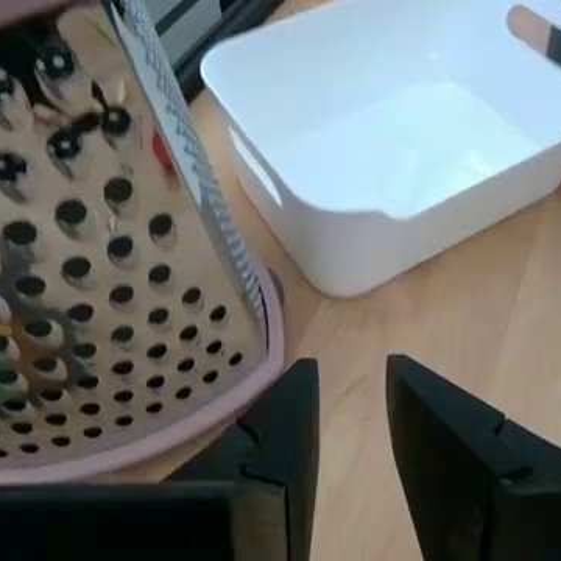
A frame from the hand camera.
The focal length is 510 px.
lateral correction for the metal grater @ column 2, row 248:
left
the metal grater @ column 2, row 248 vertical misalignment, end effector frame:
up 2 centimeters
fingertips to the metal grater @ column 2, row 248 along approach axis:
2 centimeters
